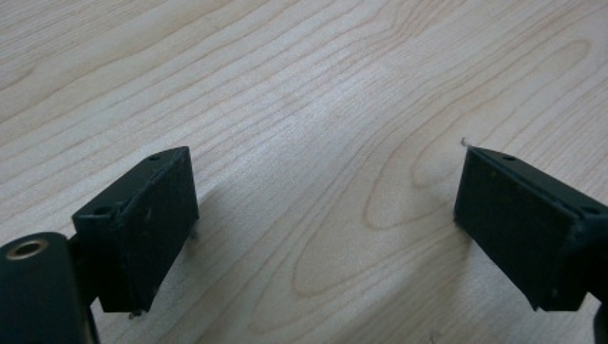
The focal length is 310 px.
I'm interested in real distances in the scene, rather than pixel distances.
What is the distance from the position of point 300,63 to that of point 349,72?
0.020m

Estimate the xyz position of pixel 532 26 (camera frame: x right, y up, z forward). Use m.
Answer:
(0.099, 0.062, 0.132)

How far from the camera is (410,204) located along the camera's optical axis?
10.0 cm

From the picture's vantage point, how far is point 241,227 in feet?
0.319

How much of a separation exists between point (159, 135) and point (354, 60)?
0.079 meters

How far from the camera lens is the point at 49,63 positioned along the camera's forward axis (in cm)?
12.2

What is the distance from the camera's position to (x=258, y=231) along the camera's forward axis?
0.097m

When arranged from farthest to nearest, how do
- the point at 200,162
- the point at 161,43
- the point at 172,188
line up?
the point at 161,43 > the point at 200,162 > the point at 172,188

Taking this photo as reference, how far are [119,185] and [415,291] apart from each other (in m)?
0.082

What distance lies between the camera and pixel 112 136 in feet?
0.359

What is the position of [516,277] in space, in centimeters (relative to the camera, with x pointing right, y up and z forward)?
(5.0, -2.5, 7.1)

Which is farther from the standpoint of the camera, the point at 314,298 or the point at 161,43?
the point at 161,43

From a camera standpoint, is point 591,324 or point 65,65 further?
point 65,65

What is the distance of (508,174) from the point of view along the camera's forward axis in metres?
0.072

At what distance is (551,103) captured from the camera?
11.6 cm

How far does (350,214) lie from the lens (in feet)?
0.324

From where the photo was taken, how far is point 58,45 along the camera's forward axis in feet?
0.414

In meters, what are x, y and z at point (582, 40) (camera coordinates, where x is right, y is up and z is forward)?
(0.117, 0.055, 0.129)

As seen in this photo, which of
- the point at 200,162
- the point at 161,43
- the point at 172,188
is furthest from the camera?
the point at 161,43

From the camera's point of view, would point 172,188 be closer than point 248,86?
Yes

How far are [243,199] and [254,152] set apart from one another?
17 mm

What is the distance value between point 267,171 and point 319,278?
0.038 metres

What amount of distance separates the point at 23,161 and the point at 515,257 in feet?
0.494
